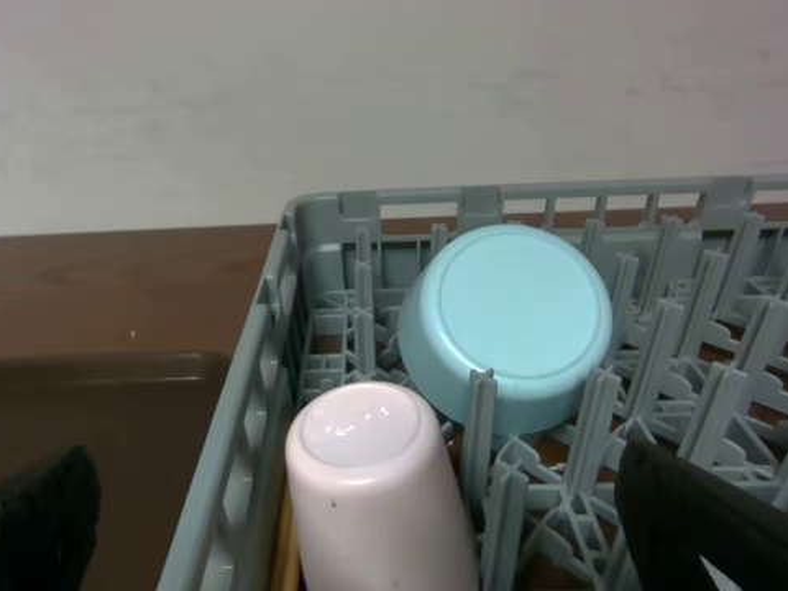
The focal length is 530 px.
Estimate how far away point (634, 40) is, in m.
0.508
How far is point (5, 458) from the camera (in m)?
0.323
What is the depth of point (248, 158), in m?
0.581
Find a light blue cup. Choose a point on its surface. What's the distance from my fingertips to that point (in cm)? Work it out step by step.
Where the fingertips would meet: at (343, 488), depth ≈ 9.5 cm
Light blue cup: at (508, 309), depth ≈ 26.7 cm
Ahead = object depth - fingertip depth = 26.7 - 9.5 = 17.2 cm
Right of the fingertips ≈ 8.2 cm
Down from the fingertips ≈ -2.7 cm
Total distance = √(ahead² + right² + down²) = √(17.2² + 8.2² + (-2.7)²) = 19.2 cm
